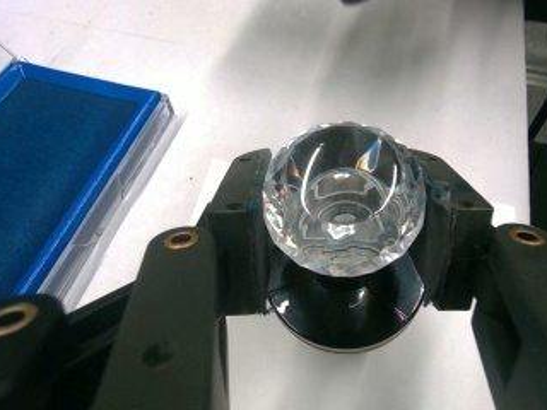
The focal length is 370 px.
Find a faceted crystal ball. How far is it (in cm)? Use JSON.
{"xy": [320, 171], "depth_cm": 10.3}
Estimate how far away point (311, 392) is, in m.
0.135
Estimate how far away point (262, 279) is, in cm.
8.6
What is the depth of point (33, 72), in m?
0.190
